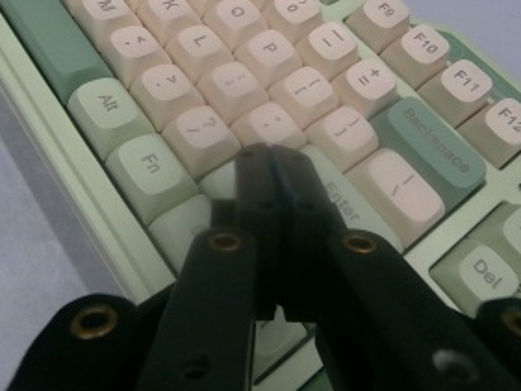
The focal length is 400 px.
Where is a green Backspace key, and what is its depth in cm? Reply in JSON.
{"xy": [429, 143], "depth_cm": 12.2}
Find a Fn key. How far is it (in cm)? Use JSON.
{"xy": [151, 169], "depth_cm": 10.8}
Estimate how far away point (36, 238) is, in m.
0.122
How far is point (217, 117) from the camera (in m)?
0.119
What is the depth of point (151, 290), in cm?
9.8
